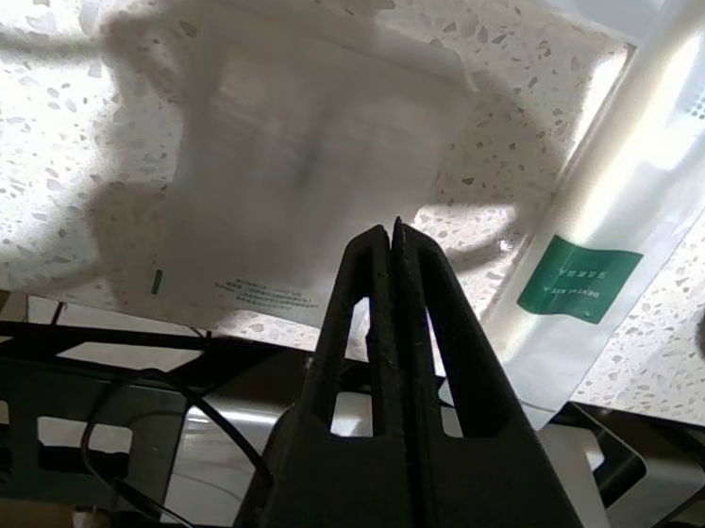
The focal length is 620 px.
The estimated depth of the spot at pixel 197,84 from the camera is 6 inches.
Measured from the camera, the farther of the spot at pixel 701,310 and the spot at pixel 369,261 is the spot at pixel 701,310.
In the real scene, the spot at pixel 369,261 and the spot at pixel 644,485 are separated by 16 inches, point to point.
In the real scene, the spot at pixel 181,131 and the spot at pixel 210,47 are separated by 1 inch, point to point.
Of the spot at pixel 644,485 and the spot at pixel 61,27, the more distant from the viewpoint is the spot at pixel 644,485.
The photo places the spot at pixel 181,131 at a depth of 6 inches.
